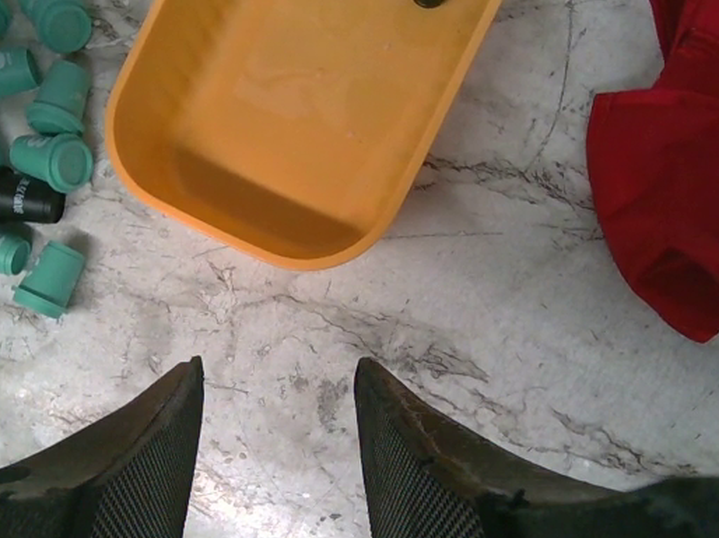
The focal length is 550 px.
If the red cloth at pixel (x=658, y=140) is the target, which direction of camera turn would worsen the aim, right or left?
Answer:
left
Which edge of the image, left or right, is the black cup-shaped capsule at pixel (x=11, y=196) closer to than the gripper is?
Answer:
left
